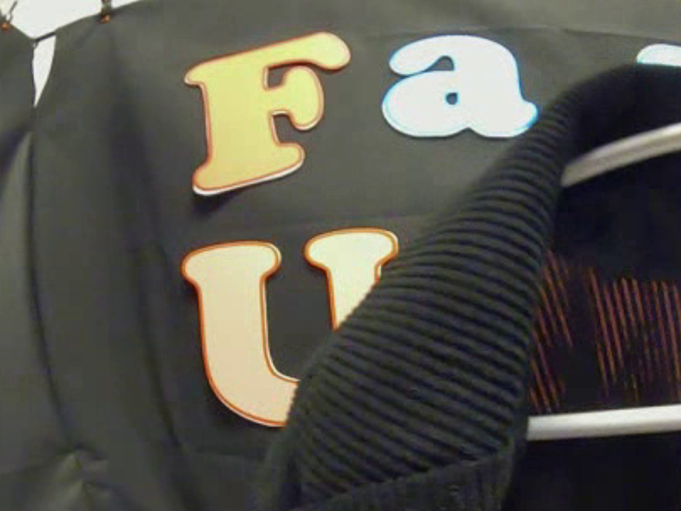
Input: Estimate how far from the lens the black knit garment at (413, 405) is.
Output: Depth: 10.5 centimeters.
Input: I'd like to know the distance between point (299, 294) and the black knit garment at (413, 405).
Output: Roughly 75.5 centimeters in a straight line.
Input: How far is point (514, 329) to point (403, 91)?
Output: 87.9 centimeters
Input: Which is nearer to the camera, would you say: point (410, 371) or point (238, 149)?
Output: Closer: point (410, 371)
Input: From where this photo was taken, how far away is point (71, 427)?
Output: Roughly 85.2 centimeters from the viewpoint.
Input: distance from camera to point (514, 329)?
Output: About 11.0 centimeters.
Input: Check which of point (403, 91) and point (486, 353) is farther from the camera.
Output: Point (403, 91) is deeper.
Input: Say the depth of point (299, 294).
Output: I'd estimate 85.5 centimeters.
